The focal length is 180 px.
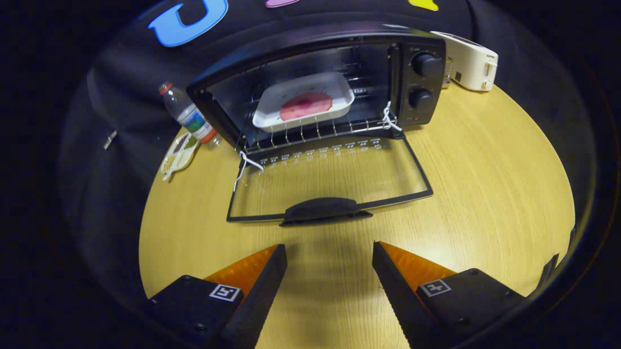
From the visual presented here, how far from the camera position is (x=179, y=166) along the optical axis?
387 mm

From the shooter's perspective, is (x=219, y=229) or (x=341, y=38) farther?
(x=219, y=229)

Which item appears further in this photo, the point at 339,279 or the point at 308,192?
the point at 308,192

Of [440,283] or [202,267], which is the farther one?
[202,267]

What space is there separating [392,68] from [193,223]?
437 mm

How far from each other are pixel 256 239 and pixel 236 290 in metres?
0.189

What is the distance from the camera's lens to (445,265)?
0.503 ft

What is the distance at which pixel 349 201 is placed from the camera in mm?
213

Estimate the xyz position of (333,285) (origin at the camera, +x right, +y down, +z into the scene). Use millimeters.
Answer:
(24, 156, 185)

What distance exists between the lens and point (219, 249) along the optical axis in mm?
255

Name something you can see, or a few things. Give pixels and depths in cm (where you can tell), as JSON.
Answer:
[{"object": "plastic water bottle", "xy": [188, 114]}, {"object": "white tray", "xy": [301, 99]}, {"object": "dark handle", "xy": [324, 211], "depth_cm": 21.2}, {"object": "black toaster oven", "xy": [419, 76], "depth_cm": 17.1}, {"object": "wooden table", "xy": [492, 200]}, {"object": "white toaster", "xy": [470, 63]}]

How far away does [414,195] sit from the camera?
0.657 ft

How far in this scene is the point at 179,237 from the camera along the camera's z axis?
0.294 metres

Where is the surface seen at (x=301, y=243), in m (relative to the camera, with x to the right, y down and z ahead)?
(-0.014, 0.105, 0.228)

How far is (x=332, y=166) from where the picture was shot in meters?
0.279

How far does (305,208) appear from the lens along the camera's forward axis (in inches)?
8.73

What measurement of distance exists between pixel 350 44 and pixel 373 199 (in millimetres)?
217

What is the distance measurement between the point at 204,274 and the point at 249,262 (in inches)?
9.12
